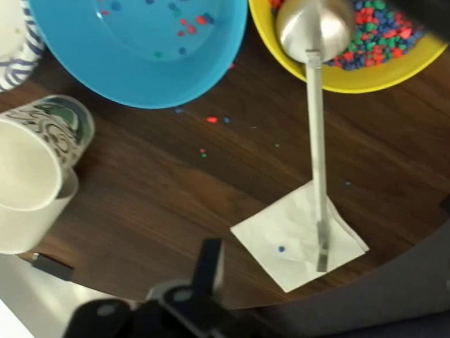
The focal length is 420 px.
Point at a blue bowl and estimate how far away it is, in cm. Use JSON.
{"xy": [147, 49], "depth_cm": 40.8}
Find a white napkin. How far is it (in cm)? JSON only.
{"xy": [279, 226], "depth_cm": 50.9}
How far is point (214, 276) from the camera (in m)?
0.13
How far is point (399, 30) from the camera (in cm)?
35.7
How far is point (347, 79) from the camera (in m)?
0.37
